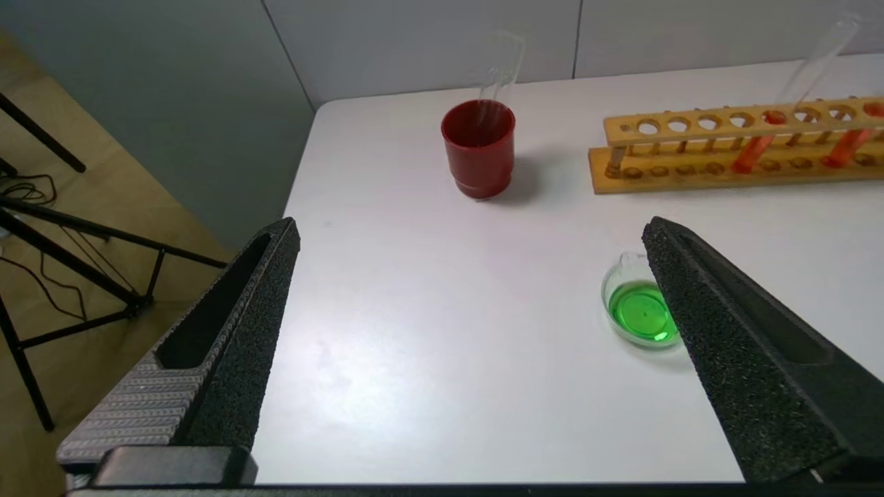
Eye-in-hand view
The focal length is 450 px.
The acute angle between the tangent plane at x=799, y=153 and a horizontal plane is 6°.
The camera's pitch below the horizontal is 55°.
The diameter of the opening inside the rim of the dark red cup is 75 mm.
